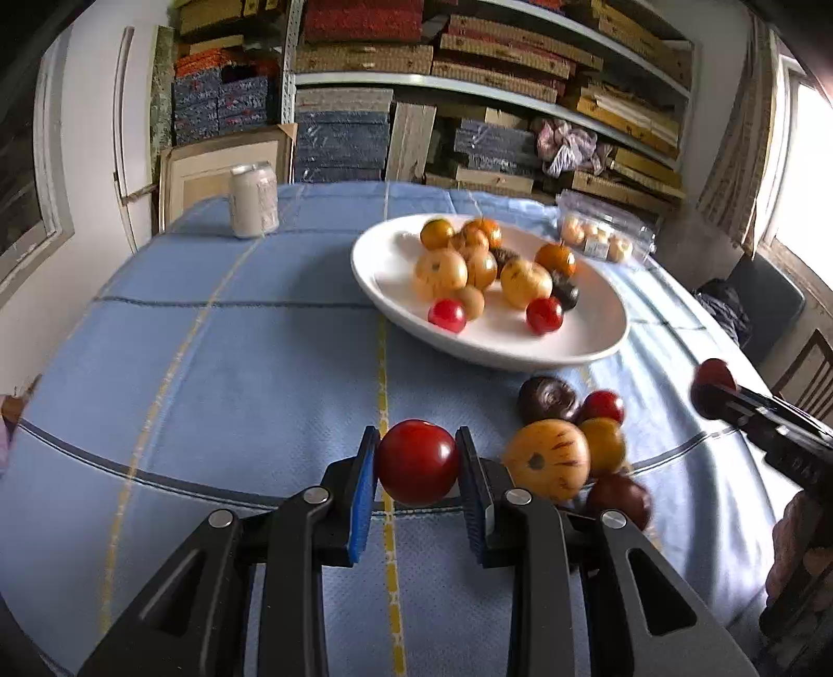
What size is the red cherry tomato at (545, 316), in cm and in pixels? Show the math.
True span ≈ 2.8 cm
Opposite edges: (539, 298), (550, 332)
Apparent span = √((550 - 539)² + (332 - 298)²) = 36 px
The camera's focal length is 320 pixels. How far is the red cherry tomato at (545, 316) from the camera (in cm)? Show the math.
Depth = focal length × true span / apparent span = 320 × 2.8 / 36 = 24.9 cm
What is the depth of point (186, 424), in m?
0.157
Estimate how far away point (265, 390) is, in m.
0.186
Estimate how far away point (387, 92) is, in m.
0.945
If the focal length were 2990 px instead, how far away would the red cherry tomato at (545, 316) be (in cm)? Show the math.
Depth = focal length × true span / apparent span = 2990 × 2.8 / 36 = 232.6 cm
